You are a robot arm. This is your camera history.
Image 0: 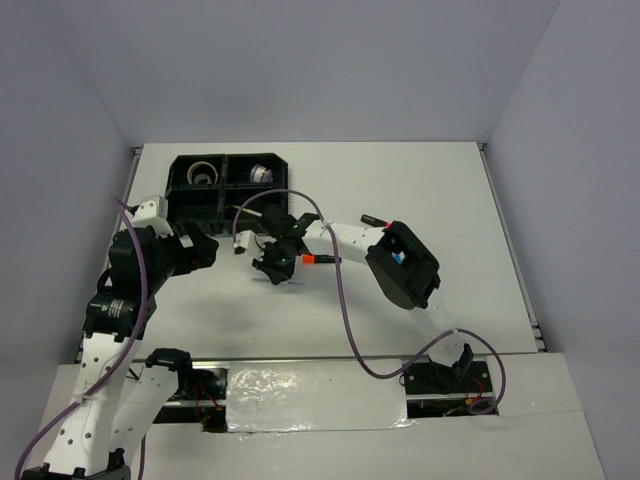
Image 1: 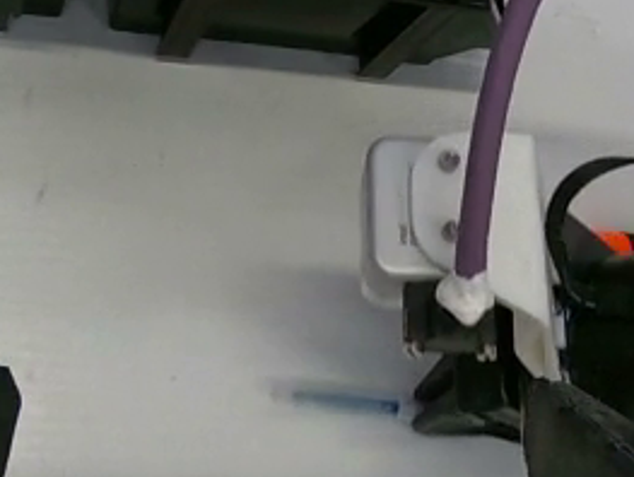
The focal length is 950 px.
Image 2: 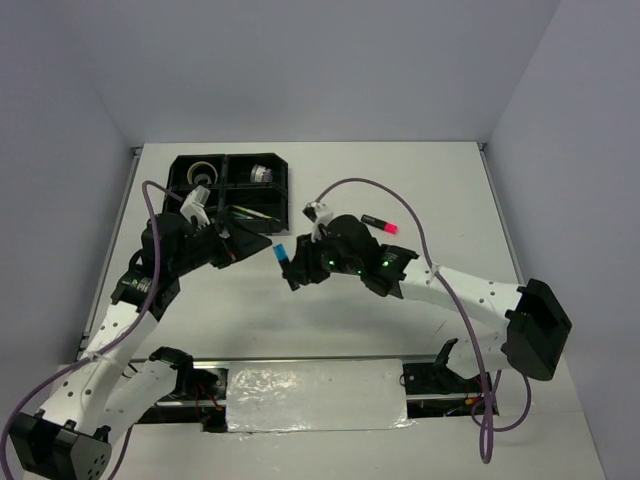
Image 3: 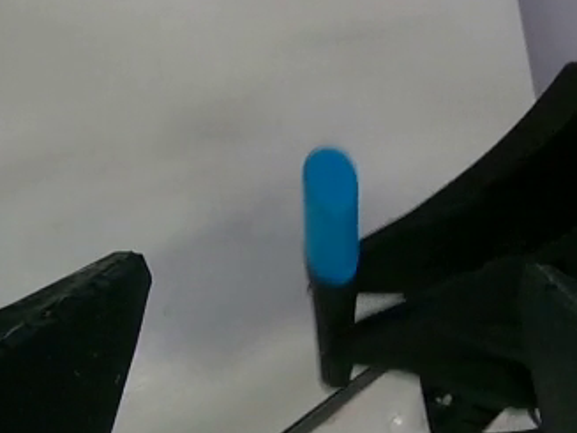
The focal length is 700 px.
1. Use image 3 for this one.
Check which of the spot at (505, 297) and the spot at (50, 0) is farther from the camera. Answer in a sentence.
The spot at (50, 0) is the farther one.
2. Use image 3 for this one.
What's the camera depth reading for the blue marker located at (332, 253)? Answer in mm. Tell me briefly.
223 mm.
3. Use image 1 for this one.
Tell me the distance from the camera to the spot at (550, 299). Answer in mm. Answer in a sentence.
Its depth is about 255 mm.
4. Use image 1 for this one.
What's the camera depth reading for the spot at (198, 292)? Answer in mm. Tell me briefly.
About 376 mm from the camera.
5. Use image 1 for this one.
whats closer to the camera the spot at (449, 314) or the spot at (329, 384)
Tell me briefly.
the spot at (449, 314)
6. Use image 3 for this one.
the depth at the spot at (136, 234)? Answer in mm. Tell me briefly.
Somewhere near 391 mm.
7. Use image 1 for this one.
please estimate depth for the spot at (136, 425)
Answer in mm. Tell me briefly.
Roughly 355 mm.
